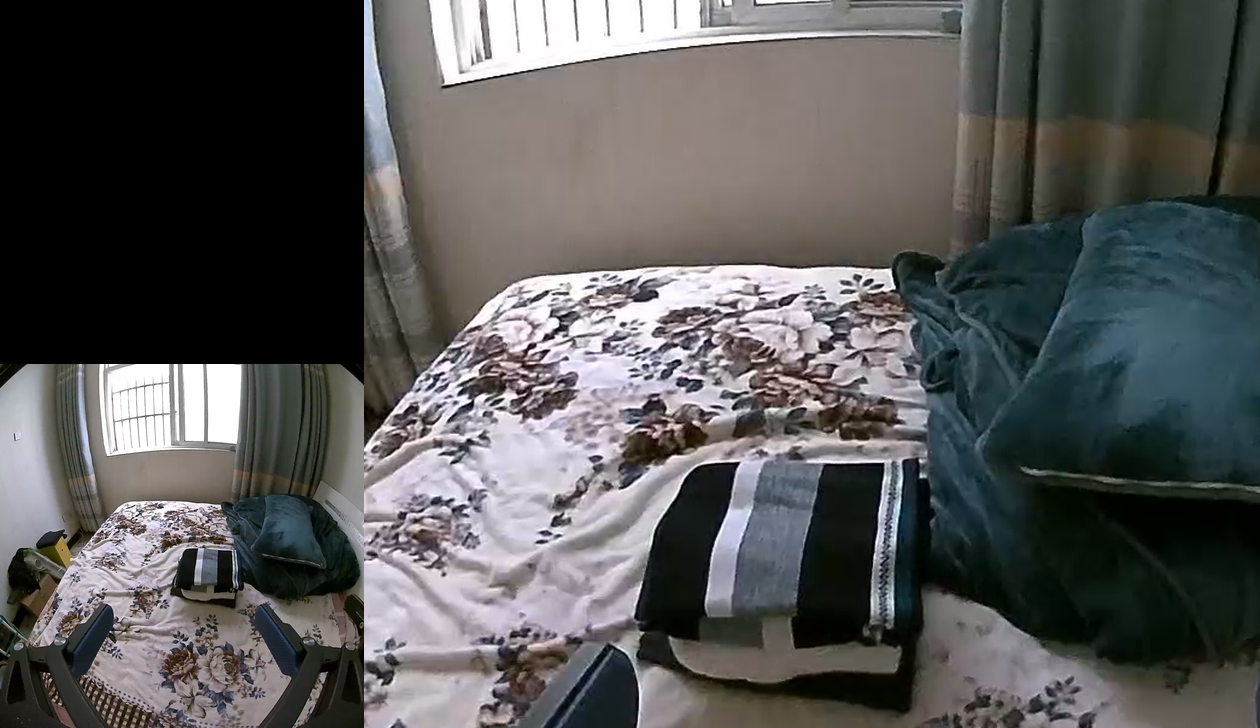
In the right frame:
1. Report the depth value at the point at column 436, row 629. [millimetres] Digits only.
847
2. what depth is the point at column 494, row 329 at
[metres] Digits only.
1.511
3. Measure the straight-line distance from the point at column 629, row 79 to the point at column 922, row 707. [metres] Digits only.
1.523
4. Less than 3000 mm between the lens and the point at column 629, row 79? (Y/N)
Y.
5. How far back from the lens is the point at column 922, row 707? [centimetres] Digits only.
77.7
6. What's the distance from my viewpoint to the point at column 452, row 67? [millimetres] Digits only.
1780
